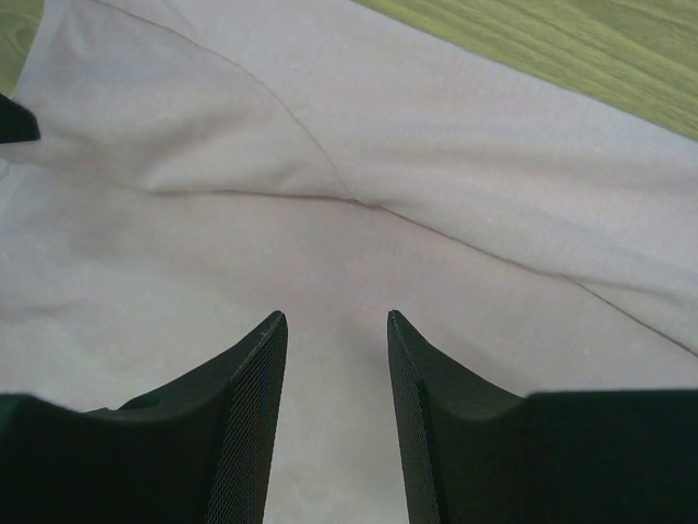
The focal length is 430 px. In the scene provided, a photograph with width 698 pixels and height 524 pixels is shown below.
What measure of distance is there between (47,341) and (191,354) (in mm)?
104

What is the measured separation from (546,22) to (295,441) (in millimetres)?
244

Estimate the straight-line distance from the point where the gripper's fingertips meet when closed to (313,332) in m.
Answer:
0.073

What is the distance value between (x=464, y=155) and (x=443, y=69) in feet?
0.152

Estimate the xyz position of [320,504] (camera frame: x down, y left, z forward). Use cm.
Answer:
(12.2, 1.6, 21.6)

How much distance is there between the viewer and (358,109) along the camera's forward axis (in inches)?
8.88

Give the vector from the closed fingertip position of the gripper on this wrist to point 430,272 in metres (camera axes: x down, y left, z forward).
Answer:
(-0.016, -0.044, 0.058)

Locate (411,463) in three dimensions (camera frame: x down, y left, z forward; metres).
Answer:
(0.043, -0.013, 0.092)

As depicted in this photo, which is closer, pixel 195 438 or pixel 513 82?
pixel 195 438

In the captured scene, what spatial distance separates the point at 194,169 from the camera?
0.796 ft

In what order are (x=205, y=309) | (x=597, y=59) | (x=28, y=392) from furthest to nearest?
(x=28, y=392) > (x=205, y=309) > (x=597, y=59)

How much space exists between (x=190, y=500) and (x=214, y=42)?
0.253 metres

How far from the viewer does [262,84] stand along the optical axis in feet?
0.785

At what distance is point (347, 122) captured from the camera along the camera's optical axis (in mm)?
226

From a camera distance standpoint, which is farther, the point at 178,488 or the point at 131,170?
the point at 131,170

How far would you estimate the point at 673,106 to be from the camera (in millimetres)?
191

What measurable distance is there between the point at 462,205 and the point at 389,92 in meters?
0.071

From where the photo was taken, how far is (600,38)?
19.9 cm

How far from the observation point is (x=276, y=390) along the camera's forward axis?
0.420 feet

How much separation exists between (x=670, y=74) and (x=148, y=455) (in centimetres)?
24.5

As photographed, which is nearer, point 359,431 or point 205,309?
point 359,431

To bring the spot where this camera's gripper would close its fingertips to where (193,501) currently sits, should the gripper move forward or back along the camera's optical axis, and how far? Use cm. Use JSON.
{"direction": "back", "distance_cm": 8.2}

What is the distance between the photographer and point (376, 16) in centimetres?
22.6

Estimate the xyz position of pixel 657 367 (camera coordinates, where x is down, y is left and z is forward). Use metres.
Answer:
(0.045, -0.132, 0.183)

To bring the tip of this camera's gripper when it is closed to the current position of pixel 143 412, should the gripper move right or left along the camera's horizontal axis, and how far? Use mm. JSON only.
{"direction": "left", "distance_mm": 27}

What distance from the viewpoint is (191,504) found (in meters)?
0.068

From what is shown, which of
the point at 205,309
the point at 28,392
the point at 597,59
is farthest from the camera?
the point at 28,392
